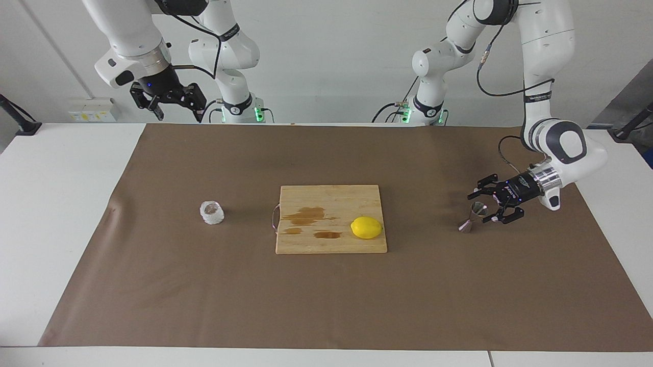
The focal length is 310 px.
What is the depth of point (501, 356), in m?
0.776
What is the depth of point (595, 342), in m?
0.804
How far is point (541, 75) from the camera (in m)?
0.811
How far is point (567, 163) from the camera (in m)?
0.807
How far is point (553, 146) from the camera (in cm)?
80.0
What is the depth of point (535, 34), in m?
0.762
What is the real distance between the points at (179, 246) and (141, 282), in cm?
13.2
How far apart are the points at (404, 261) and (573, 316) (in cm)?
45.8
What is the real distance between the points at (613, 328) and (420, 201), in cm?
59.1
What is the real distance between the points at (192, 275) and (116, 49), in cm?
60.1
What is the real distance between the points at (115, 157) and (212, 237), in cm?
52.6
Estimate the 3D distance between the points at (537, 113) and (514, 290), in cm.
50.6
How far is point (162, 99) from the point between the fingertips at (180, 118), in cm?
7.8
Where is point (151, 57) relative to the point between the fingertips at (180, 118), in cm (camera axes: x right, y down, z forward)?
3.8, -7.0, -19.2
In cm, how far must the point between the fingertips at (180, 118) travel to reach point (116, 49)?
23.0
